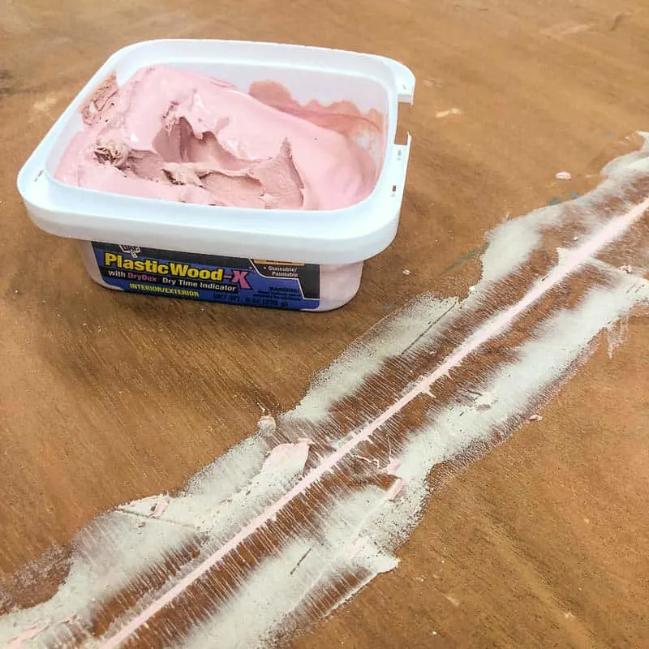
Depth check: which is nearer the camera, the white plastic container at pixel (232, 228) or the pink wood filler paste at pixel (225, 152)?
The white plastic container.

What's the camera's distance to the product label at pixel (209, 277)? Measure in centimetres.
30.1 cm.

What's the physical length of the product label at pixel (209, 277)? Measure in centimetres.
7.0 cm.

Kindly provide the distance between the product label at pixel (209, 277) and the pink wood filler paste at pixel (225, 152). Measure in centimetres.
5.1 cm.

